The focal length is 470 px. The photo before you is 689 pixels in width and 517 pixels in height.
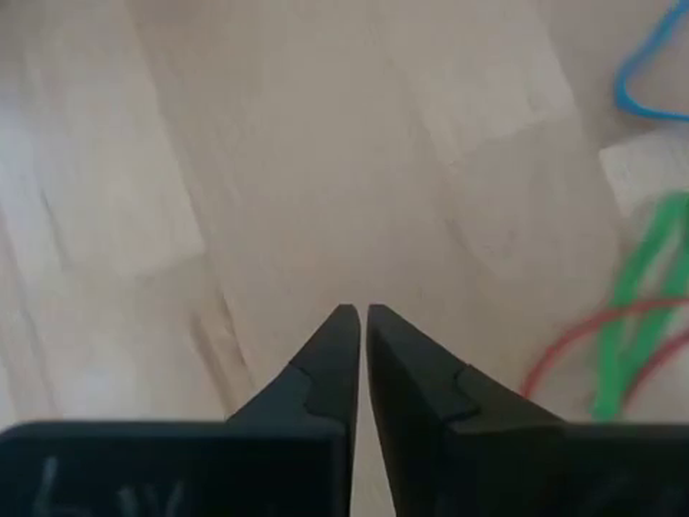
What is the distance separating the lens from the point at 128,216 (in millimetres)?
188

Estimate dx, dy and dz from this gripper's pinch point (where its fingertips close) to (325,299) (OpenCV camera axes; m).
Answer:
(-0.011, -0.003, 0.062)

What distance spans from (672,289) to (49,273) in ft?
0.772

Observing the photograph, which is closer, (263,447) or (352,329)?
(263,447)

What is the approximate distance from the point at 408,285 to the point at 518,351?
0.042m

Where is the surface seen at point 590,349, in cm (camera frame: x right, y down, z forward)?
(7.8, 2.9, 15.4)

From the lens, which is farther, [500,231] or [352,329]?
[500,231]

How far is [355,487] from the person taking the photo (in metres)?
0.170

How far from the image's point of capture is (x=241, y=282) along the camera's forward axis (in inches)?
7.00

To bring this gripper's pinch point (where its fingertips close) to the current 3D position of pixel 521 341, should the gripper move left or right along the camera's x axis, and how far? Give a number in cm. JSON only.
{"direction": "right", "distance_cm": 5.5}

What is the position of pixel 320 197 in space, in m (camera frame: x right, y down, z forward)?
(-0.009, -0.022, 0.171)

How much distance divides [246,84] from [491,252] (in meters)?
0.109

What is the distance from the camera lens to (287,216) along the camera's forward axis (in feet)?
0.570

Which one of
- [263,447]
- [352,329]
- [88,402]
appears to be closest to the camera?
[263,447]

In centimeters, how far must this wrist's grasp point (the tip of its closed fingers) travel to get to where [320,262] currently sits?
6.5

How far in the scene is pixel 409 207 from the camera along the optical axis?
0.540ft

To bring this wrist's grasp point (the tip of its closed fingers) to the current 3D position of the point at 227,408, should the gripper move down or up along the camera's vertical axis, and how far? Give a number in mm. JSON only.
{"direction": "down", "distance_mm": 40}

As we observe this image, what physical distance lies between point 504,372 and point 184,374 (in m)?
0.120

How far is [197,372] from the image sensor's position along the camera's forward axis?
18.2 cm

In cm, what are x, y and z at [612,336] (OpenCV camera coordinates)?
(8.4, 2.5, 15.2)

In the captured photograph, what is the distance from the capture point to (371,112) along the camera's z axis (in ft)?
0.547

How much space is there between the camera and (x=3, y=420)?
0.203 meters

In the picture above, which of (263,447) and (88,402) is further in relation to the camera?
(88,402)

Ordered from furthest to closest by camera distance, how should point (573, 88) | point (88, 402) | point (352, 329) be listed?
point (88, 402) → point (573, 88) → point (352, 329)

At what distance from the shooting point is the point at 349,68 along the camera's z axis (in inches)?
6.62

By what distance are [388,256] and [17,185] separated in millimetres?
168

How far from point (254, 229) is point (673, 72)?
5.71 inches
